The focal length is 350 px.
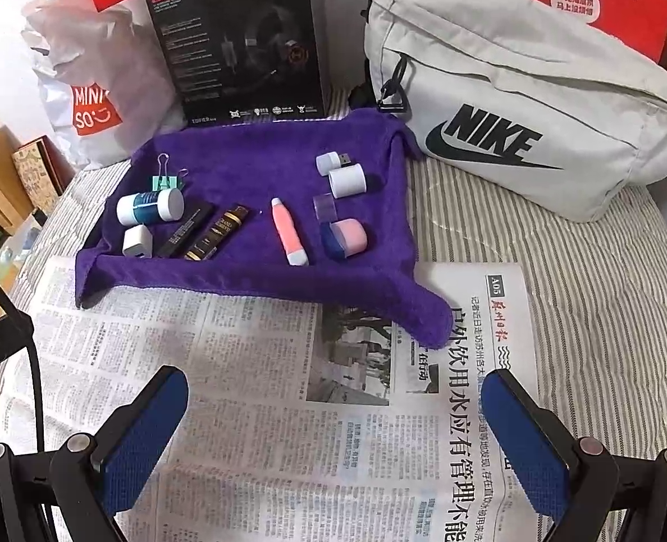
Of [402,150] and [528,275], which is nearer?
[528,275]

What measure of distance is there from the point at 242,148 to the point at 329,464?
0.355m

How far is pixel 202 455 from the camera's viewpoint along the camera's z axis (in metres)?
0.216

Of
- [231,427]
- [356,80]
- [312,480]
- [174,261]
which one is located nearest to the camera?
[312,480]

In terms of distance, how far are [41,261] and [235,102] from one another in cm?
35.9

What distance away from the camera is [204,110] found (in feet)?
1.437

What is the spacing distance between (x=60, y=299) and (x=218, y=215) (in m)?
0.222

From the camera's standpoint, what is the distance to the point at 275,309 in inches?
11.20

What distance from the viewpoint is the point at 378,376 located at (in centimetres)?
24.5

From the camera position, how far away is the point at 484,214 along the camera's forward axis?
324mm

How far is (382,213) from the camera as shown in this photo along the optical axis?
319mm

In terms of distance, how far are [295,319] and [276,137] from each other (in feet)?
0.745

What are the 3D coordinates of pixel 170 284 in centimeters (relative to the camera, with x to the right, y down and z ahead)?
(-15.2, 1.3, 29.8)

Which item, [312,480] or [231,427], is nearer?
[312,480]

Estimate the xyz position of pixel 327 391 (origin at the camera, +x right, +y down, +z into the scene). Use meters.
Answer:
(-0.005, 0.088, 0.242)

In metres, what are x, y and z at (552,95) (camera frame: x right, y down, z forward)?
(0.201, -0.162, 0.240)

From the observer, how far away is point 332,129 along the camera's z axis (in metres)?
0.371

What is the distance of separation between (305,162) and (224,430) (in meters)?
0.290

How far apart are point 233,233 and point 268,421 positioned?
18.3cm

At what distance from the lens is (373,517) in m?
0.184

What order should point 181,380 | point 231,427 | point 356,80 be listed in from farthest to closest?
point 356,80 → point 231,427 → point 181,380

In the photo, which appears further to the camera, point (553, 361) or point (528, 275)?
point (528, 275)

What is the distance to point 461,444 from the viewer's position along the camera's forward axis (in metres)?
0.206
